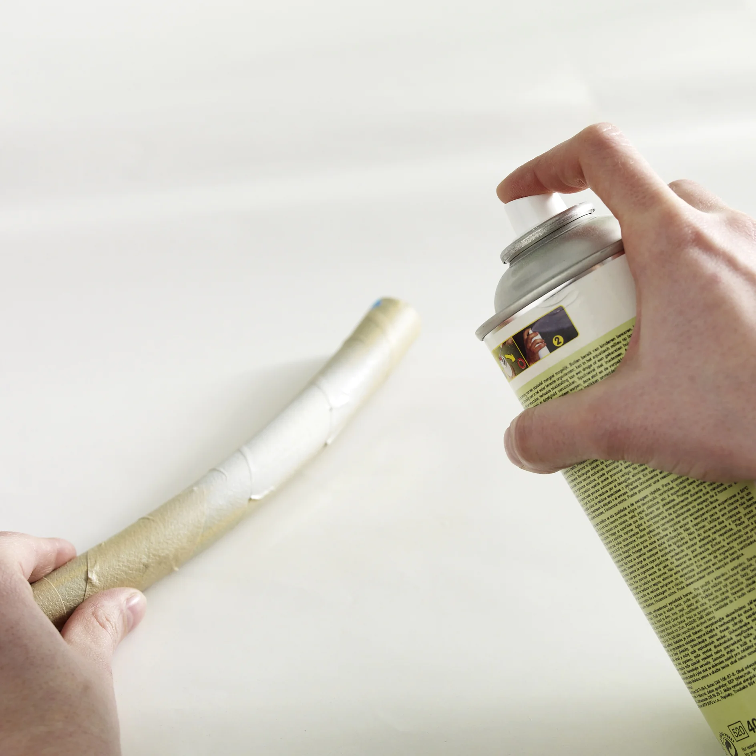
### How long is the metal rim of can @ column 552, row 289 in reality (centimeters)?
Best guess, 6.4 cm.

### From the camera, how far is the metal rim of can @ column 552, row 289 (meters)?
It's 0.412 m away.

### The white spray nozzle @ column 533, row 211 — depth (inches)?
It's 17.4 in away.

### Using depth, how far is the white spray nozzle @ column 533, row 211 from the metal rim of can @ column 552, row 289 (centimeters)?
Best guess: 4.5 cm.

